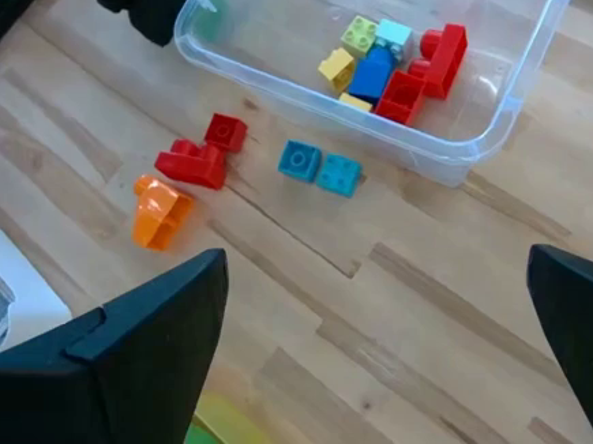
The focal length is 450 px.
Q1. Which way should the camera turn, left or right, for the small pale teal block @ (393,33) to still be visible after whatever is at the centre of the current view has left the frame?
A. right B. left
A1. A

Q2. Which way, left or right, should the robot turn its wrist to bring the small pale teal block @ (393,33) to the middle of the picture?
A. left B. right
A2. B

